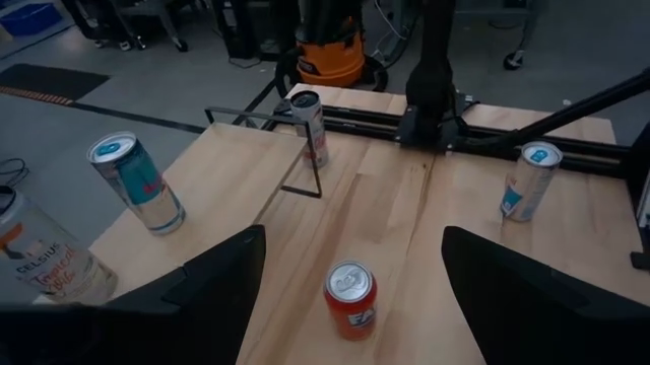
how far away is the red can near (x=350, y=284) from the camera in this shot Relative to the camera, the red can near (x=350, y=284) sits at a depth of 0.38 metres.
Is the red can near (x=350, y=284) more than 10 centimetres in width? No.
